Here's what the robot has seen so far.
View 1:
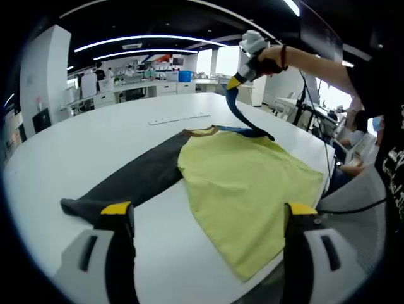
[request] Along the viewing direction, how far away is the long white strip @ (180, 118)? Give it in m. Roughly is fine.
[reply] 0.6 metres
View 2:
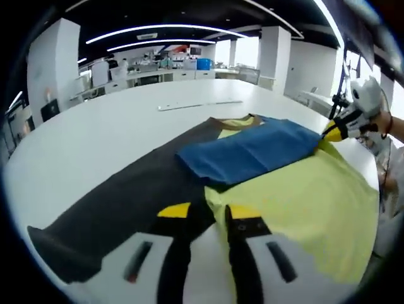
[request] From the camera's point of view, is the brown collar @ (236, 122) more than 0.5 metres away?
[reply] no
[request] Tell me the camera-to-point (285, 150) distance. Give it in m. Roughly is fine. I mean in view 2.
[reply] 0.2 metres
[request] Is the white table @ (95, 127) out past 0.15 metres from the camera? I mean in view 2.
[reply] yes
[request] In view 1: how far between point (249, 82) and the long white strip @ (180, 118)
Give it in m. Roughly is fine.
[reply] 4.3 metres
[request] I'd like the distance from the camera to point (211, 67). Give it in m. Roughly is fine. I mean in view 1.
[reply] 5.9 metres
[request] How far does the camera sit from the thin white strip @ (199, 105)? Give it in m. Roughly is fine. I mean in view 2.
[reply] 0.4 metres
